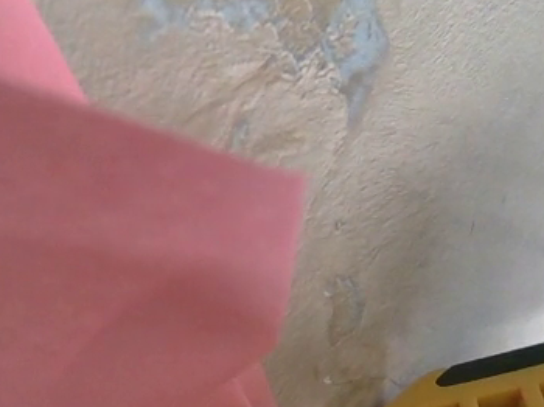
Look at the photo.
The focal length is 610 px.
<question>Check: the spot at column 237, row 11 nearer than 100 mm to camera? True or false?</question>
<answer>true</answer>
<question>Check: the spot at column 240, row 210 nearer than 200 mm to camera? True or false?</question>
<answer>true</answer>
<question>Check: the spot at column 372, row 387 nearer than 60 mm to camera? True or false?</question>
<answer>false</answer>
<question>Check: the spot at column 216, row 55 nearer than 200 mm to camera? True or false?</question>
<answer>true</answer>
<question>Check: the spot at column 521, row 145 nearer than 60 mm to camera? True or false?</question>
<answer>false</answer>
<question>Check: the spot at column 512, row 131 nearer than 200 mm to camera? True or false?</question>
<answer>true</answer>
